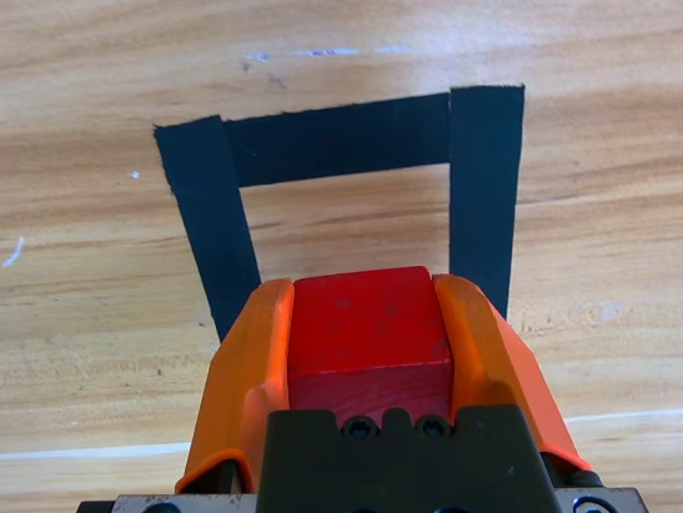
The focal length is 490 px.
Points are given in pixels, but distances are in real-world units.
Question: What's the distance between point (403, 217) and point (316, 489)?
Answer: Roughly 98 mm in a straight line.

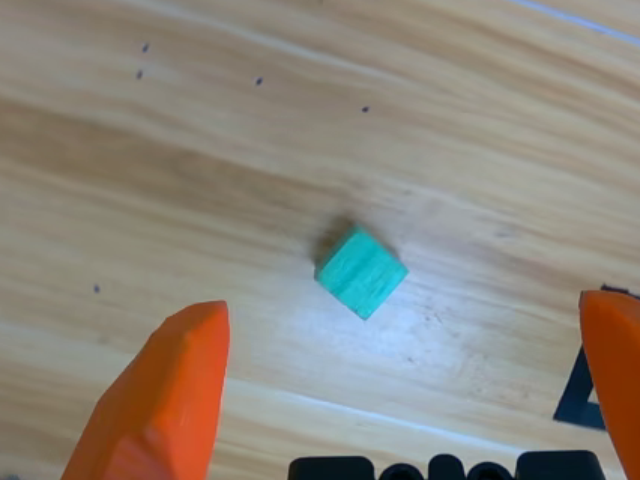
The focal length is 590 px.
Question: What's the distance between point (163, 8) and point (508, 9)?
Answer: Roughly 209 mm in a straight line.

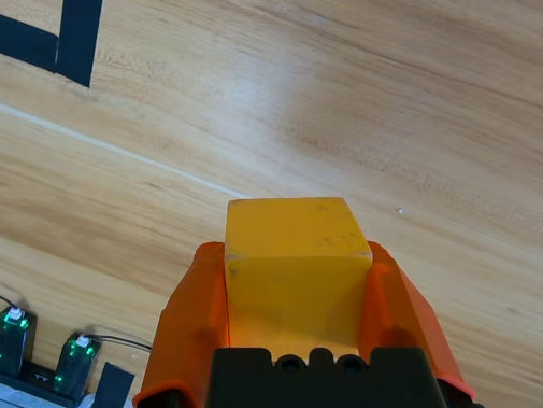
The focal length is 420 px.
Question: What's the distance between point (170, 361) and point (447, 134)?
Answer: Roughly 188 mm in a straight line.

